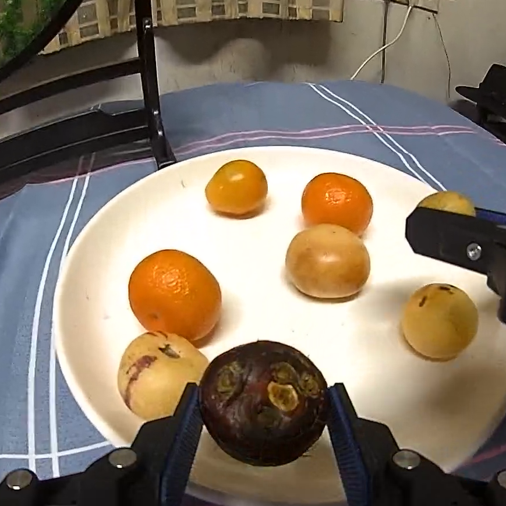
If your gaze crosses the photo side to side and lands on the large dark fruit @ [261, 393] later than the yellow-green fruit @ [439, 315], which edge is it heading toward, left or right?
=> Left.
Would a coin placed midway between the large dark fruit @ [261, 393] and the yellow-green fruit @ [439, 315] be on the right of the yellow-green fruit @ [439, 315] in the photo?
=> No.
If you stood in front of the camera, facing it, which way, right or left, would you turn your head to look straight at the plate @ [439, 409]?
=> Left.
